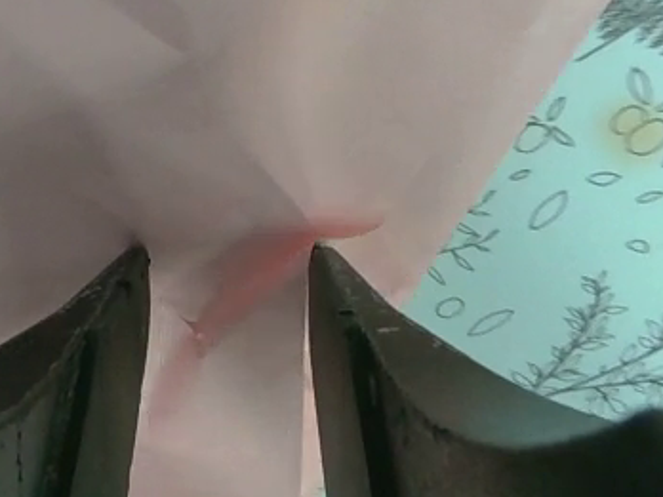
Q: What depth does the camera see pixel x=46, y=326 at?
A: Pixel x=46, y=326 sits about 4 in away.
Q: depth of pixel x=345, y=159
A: It's roughly 6 in from the lens.
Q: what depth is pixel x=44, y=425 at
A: Depth: 3 in.
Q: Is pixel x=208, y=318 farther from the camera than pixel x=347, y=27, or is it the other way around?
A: I'd go with pixel x=208, y=318.
